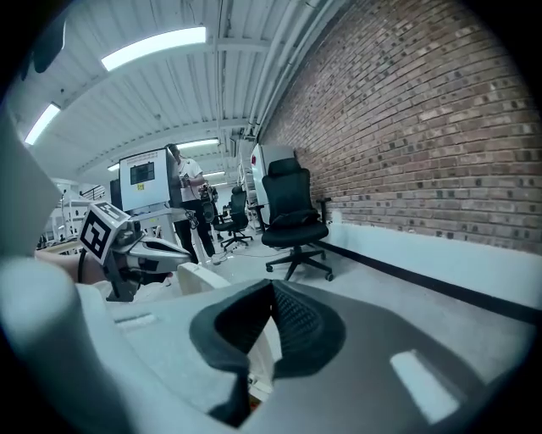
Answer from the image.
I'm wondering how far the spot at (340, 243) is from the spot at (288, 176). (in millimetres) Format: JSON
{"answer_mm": 924}
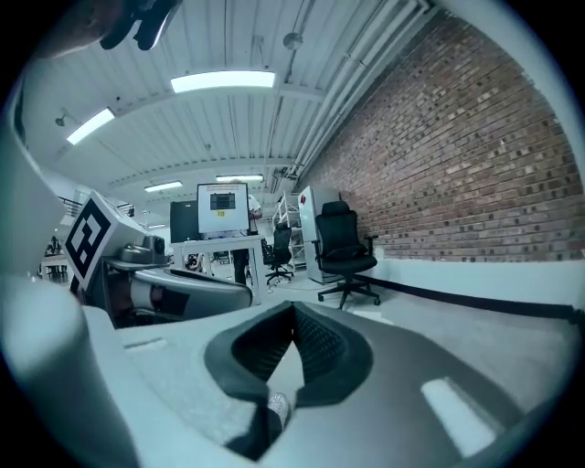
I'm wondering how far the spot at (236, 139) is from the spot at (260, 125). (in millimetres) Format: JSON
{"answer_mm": 613}
